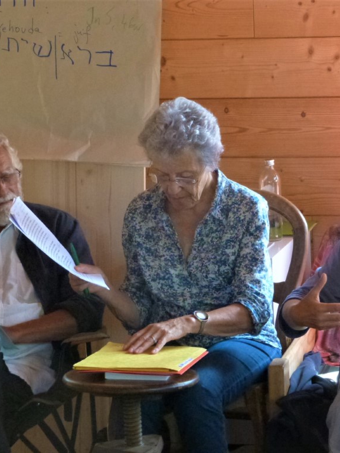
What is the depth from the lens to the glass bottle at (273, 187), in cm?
493.0
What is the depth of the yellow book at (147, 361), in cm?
400.0
